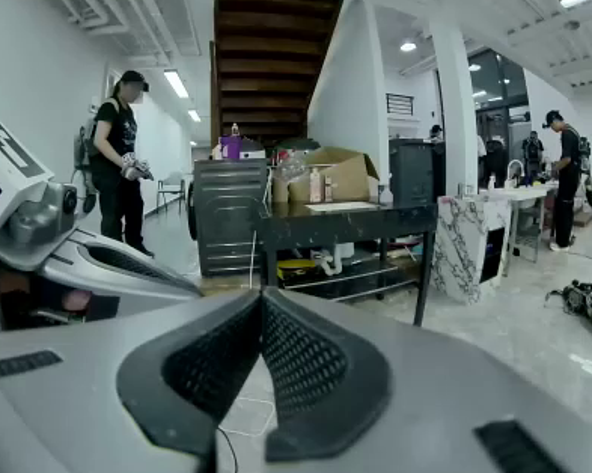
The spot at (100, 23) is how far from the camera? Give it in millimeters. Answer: 955
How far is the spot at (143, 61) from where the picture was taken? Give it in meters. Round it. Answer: 1.95
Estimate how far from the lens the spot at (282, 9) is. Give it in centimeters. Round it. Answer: 148
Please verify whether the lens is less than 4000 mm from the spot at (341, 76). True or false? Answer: True.
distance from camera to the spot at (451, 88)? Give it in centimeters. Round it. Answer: 171
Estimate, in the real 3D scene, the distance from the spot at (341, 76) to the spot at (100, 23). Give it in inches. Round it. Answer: 99
